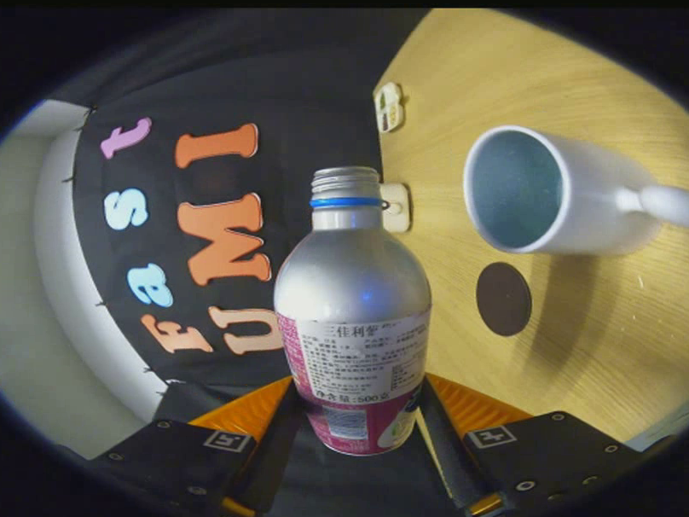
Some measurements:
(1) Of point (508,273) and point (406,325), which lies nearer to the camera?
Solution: Point (406,325)
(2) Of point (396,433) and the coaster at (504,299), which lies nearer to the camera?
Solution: Point (396,433)
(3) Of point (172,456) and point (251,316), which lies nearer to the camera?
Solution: Point (172,456)
